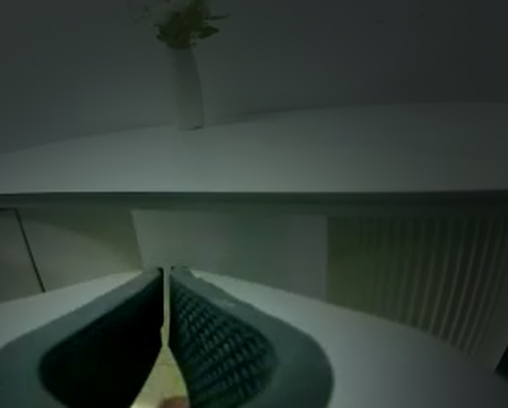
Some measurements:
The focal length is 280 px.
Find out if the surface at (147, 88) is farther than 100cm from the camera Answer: No.
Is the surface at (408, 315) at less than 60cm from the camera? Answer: Yes.
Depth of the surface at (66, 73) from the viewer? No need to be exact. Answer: 72cm.
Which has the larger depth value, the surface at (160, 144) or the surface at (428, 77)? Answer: The surface at (428, 77).
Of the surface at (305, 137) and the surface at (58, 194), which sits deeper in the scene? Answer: The surface at (305, 137).
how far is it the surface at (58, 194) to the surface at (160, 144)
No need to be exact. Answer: 22cm.
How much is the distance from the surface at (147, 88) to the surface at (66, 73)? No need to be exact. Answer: 34cm.
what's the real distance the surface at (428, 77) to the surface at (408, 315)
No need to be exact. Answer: 53cm.
